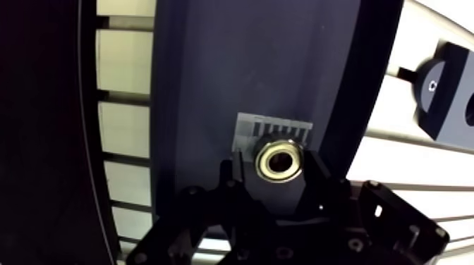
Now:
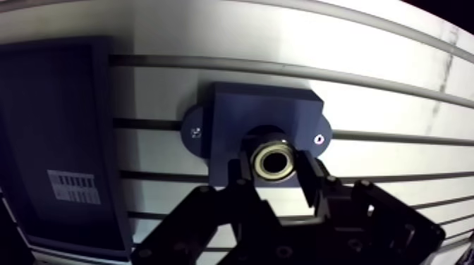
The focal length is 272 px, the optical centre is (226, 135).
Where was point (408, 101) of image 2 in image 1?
out of view
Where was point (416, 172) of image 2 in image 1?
out of view
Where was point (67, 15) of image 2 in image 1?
out of view
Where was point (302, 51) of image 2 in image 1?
out of view
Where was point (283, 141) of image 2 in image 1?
moved
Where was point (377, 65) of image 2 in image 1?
out of view
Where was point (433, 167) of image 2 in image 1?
out of view
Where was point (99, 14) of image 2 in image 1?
out of view
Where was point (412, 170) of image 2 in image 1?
out of view
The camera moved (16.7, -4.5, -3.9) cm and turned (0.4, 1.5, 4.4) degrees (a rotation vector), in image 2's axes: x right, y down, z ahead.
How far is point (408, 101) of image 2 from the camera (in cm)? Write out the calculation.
Same point in image 1: out of view, so can't triangulate
Depth ≈ 20.8 cm
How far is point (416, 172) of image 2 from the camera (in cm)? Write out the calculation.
Same point in image 1: out of view, so can't triangulate
Depth ≈ 25.2 cm
